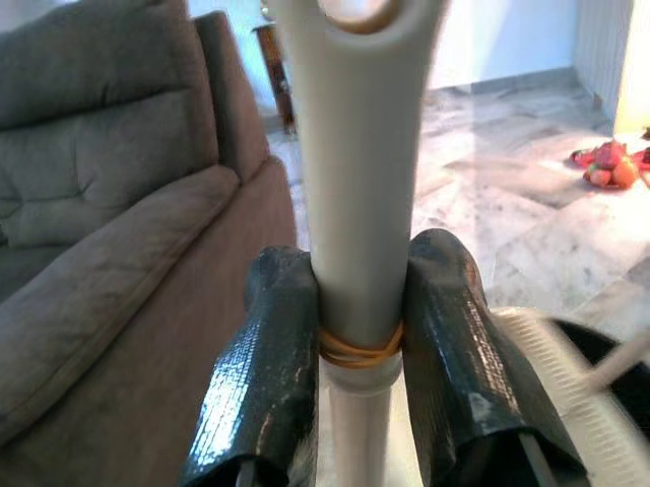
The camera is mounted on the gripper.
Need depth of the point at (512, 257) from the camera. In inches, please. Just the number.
48.8

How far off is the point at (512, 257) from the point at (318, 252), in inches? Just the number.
50.6

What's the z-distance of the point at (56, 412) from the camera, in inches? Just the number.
20.6

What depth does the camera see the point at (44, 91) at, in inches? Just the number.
35.2

